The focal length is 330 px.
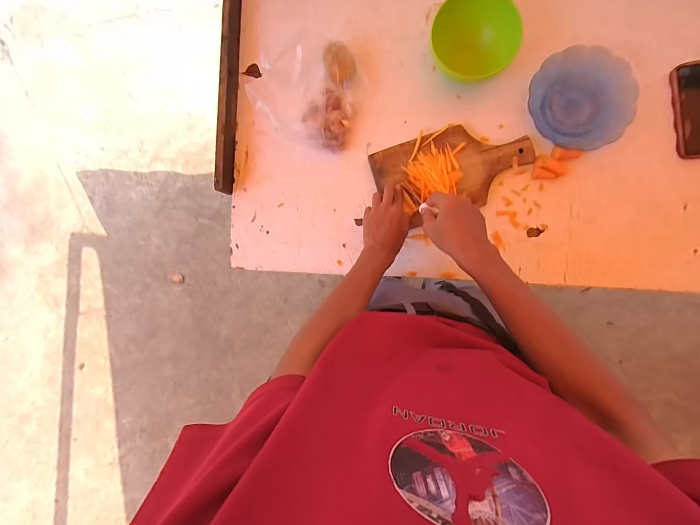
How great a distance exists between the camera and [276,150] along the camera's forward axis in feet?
2.154

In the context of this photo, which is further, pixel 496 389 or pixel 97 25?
pixel 97 25

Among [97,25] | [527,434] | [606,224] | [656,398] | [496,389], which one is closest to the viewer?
[527,434]

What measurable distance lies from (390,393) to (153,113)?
164.0cm

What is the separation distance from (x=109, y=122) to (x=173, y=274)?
75.5 centimetres

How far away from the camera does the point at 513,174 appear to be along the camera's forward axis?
0.623 m

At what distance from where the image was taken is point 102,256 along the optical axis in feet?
4.799

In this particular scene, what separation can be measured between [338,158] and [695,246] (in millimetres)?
671

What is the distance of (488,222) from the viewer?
2.081ft

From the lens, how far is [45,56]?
1487 millimetres

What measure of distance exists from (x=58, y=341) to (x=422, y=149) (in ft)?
5.577

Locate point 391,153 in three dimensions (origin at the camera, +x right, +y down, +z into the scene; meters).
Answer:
(0.081, -0.212, 0.636)

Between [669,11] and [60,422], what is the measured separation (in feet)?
7.660

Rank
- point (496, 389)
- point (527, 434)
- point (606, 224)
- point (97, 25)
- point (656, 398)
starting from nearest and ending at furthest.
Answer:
point (527, 434) → point (496, 389) → point (606, 224) → point (656, 398) → point (97, 25)

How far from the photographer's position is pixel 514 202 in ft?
2.059

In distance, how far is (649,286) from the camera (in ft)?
2.006

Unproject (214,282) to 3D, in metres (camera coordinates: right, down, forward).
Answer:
(-0.588, 0.089, 1.423)

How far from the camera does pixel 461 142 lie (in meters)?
0.617

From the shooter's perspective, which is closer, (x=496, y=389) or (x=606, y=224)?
(x=496, y=389)

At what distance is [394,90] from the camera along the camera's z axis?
649 mm

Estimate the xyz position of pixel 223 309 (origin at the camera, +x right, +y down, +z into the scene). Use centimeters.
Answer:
(-55.1, 20.6, 142.7)

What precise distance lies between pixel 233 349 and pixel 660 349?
1.715 m

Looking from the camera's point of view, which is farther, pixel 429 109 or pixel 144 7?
pixel 144 7
